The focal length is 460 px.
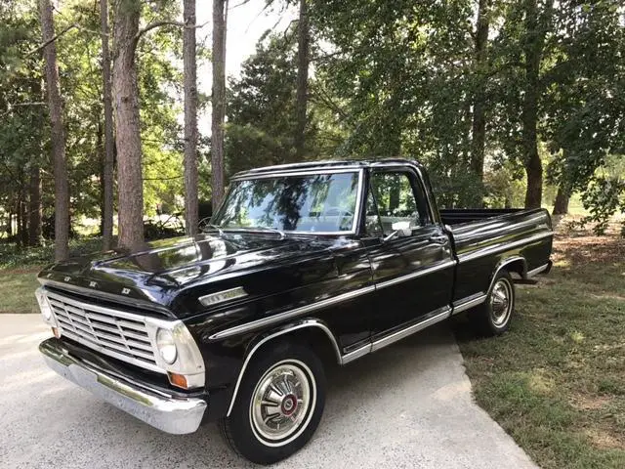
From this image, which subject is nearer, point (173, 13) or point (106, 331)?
point (106, 331)

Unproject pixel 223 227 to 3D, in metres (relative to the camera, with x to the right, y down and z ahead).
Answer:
(-0.87, -0.07, 4.48)

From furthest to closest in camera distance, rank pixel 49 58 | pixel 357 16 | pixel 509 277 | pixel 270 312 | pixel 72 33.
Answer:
pixel 72 33
pixel 49 58
pixel 357 16
pixel 509 277
pixel 270 312

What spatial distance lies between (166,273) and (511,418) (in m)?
2.74

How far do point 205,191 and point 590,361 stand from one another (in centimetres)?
2043

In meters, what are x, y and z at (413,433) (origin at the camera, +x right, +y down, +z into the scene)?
(0.74, 1.45, 3.36)

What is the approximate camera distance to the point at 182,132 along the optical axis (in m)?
22.0

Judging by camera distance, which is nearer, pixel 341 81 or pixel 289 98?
pixel 341 81

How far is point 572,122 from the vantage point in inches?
310

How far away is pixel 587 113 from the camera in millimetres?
7766

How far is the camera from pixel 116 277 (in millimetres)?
2936

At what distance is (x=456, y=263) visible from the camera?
4.52 meters

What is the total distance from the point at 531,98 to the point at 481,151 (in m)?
2.55

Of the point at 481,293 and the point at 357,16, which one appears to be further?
the point at 357,16

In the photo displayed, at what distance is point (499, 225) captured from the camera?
5.21m

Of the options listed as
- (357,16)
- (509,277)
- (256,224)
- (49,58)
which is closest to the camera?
(256,224)

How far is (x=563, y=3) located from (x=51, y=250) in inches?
701

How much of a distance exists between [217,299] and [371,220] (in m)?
1.62

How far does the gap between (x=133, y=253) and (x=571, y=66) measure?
9090mm

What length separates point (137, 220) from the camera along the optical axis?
8.86 m

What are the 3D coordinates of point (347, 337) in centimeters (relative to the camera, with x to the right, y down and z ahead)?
(26, 77, 344)

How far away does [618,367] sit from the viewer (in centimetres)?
439

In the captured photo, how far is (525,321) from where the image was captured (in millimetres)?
5848
